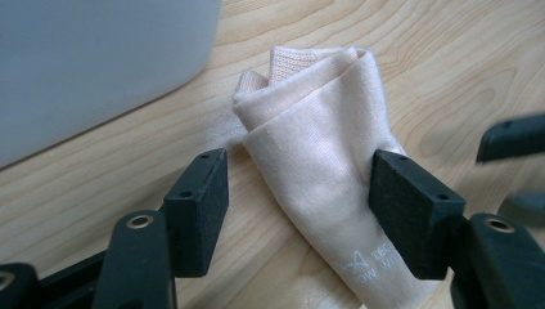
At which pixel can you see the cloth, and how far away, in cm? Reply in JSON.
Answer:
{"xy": [318, 168], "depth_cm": 9.3}

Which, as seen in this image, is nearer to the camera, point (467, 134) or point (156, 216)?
point (156, 216)

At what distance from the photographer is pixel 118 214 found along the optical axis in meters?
0.099

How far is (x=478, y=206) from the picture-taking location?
0.148 metres

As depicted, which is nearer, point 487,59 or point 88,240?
point 88,240

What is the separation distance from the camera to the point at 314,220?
92 mm

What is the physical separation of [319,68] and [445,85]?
14.6 centimetres

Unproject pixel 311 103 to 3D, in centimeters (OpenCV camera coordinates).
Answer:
(1.3, -1.7, 9.0)

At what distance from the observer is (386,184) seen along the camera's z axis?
0.085m

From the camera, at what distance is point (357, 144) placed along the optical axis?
0.094 meters

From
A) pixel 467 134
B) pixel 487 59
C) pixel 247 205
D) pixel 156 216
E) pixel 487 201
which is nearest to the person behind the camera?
pixel 156 216

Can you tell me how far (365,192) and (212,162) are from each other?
53 millimetres

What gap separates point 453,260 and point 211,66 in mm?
128

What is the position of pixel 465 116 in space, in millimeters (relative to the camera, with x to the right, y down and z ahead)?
(126, -25, 180)

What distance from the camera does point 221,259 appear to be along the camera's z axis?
102 mm

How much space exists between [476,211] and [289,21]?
6.01 inches

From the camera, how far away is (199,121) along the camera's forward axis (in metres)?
0.126

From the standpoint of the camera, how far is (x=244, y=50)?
0.505ft
